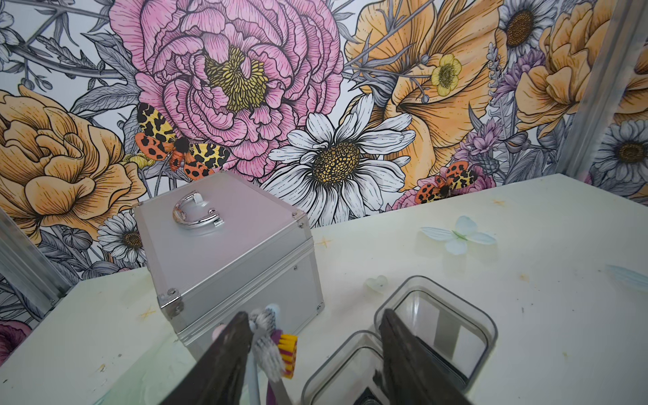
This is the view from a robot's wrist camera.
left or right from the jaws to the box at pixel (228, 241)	left
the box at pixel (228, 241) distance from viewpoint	24.4 centimeters
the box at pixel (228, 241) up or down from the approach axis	down
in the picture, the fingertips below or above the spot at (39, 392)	above
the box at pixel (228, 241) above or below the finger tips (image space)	above
